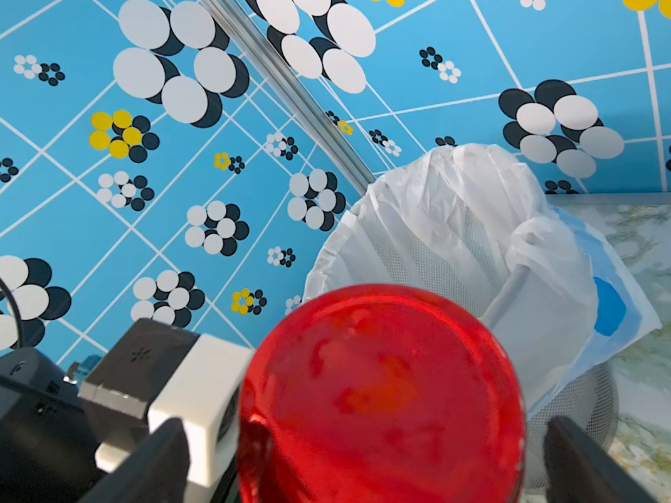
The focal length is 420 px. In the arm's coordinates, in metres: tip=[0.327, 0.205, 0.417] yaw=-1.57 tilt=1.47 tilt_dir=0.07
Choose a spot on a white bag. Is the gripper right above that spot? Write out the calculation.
White bag: pixel (446, 224)
Where the gripper would land: (357, 440)
Error right in the image ~ -0.023 m (measured in the arm's xy plane; from this camera angle, the point appears right of the landing spot)
Error up in the image ~ 0.329 m
Image right, in the arm's axes = (cos(yaw), sin(yaw)) = (cos(-1.57), sin(-1.57)) = (0.001, -1.000)
Image up, in the arm's axes = (-sin(yaw), cos(yaw)) = (1.000, 0.001)
Move = error right * image right + error up * image up = -0.023 * (0.001, -1.000) + 0.329 * (1.000, 0.001) = (0.329, 0.023) m
Target = tip + move = (0.327, 0.205) + (0.329, 0.023) = (0.656, 0.228) m
Length of the move = sqrt(0.329**2 + 0.023**2) = 0.330 m
Lined up (within 0.02 m)? 0.330 >= 0.02, so no
